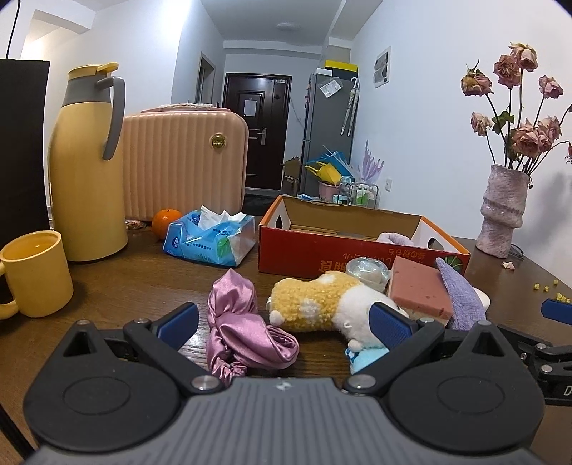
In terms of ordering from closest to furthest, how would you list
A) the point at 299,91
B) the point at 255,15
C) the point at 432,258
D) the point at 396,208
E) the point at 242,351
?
the point at 242,351, the point at 432,258, the point at 396,208, the point at 255,15, the point at 299,91

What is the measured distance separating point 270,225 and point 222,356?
0.243 metres

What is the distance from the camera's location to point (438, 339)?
81 millimetres

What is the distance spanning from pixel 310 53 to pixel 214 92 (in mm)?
1744

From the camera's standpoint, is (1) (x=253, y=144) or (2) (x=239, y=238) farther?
(1) (x=253, y=144)

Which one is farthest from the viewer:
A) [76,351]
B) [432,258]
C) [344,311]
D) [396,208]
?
[396,208]

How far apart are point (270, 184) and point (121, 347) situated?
478.9 cm

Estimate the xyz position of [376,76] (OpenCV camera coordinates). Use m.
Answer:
(0.841, -1.480, 2.014)

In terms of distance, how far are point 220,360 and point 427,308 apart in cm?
19.7

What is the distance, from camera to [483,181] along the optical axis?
2.778 feet

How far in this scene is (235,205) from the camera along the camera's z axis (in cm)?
51.8

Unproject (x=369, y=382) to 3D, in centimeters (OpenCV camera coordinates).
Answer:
(2.2, 3.7, 5.9)

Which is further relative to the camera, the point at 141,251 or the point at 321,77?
the point at 321,77

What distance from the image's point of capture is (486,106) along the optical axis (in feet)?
2.521

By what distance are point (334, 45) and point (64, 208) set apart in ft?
12.814

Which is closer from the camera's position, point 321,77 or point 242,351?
point 242,351

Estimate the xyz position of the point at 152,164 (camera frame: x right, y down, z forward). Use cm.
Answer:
(-26.0, -14.7, 46.6)

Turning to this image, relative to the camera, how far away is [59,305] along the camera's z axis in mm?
227

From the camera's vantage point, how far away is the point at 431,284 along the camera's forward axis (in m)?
0.267

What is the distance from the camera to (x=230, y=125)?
0.455 meters

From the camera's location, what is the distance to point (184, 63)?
2.331 meters

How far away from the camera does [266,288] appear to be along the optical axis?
0.347 metres

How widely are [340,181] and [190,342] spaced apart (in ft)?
7.465
